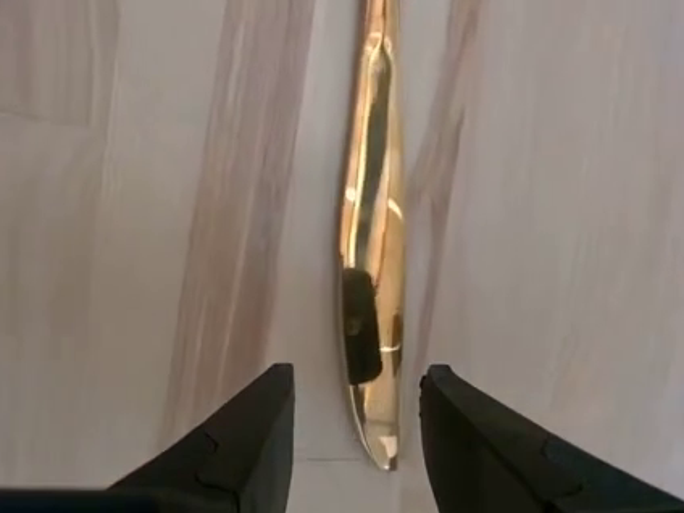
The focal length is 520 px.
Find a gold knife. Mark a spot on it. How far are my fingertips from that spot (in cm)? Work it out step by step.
Where the fingertips would meet: pixel (358, 382), depth: about 10.9 cm
Gold knife: pixel (373, 191), depth: about 14.2 cm
Forward = object depth - fingertip depth = 14.2 - 10.9 = 3.3 cm
Right of the fingertips: about 0.7 cm
Down from the fingertips: about -4.6 cm
Total distance = sqrt(forward^2 + right^2 + down^2) = sqrt(3.3^2 + 0.7^2 + (-4.6)^2) = 5.7 cm
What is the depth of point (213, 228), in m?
0.134
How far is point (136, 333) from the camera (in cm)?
13.1
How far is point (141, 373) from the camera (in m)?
0.133
